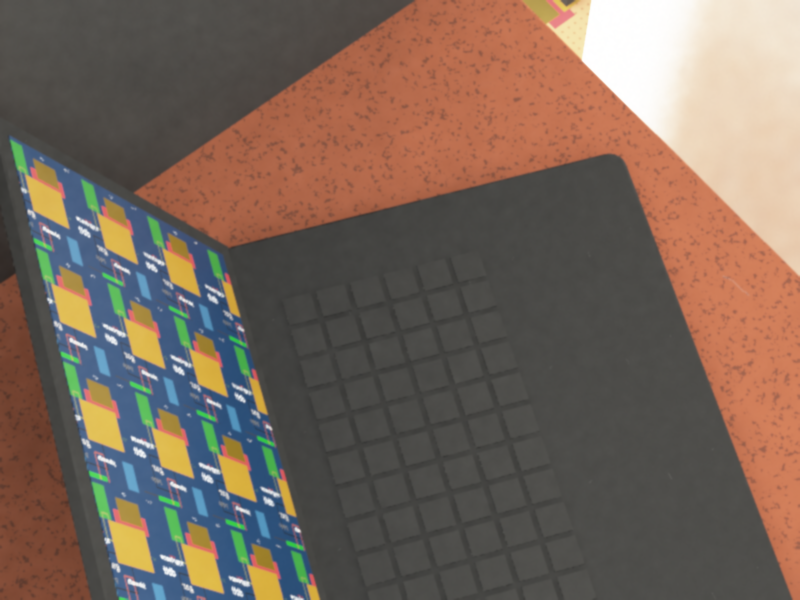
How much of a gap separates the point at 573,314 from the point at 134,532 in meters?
0.318

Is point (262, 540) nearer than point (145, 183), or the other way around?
point (262, 540)

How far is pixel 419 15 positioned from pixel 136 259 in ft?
0.923

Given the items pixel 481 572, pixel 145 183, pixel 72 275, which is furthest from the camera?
pixel 145 183

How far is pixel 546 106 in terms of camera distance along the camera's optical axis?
1.210 meters

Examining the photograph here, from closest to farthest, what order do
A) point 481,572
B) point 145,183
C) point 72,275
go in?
1. point 72,275
2. point 481,572
3. point 145,183

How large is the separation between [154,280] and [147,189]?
0.144 m

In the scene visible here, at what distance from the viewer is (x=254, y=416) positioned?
3.564ft

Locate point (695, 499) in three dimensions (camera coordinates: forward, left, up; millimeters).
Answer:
(1093, -153, -103)

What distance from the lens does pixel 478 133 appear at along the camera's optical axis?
3.943 feet

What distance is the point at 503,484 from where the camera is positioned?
1.095m

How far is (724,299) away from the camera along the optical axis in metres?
1.157

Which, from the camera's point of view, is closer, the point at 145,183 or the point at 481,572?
the point at 481,572

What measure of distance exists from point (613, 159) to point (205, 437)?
303 mm

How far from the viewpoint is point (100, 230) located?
1021 millimetres

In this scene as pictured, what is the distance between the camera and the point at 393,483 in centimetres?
109.4

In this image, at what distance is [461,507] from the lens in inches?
42.87

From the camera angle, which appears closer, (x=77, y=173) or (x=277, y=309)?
(x=77, y=173)

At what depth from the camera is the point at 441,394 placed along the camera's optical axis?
1.117 m

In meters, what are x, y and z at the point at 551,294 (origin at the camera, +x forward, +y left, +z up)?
(1.144, -0.082, 0.003)

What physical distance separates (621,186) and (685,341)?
100 millimetres

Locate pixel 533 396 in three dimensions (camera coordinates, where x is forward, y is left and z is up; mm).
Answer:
(1118, -71, -51)

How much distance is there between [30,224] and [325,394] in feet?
0.721
